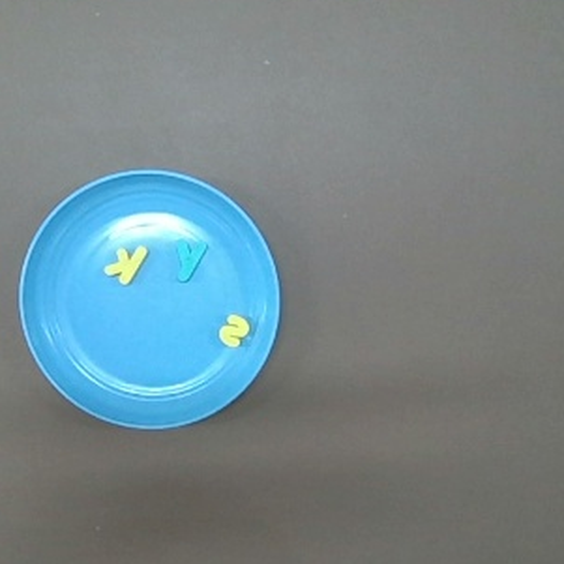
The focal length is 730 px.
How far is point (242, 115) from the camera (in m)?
0.554
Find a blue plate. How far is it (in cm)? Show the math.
Location: (115, 360)
Edge pixels: (19, 300), (280, 300)
Apparent size = 280 − 19 = 261 px
Actual size ≈ 19.8 cm
Depth = focal length × actual size / apparent size = 730 × 19.8 / 261 = 55.4 cm
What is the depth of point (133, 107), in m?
0.554
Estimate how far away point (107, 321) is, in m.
0.570
